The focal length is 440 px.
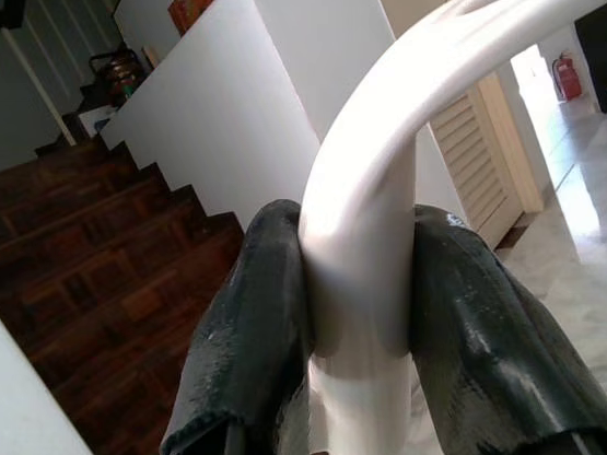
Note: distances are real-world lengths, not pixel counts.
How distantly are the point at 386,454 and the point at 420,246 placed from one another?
2.17 inches

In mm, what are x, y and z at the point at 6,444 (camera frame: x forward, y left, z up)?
(780, 522, -381)

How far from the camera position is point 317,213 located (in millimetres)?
72

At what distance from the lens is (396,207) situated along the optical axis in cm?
7.1

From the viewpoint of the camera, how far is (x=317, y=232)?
73 millimetres

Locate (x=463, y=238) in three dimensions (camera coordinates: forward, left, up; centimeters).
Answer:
(7.6, -2.7, -0.2)

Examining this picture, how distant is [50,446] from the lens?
0.82 metres

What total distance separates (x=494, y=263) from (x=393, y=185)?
0.82 inches

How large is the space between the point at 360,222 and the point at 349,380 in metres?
0.04

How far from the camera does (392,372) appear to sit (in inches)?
3.54

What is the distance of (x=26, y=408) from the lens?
802 mm

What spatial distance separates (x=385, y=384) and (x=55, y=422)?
935mm

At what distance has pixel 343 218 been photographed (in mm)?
69

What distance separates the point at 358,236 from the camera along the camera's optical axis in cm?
7.0

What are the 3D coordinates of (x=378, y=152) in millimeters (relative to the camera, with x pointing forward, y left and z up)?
(64, -11, 11)

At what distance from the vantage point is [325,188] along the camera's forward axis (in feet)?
0.23
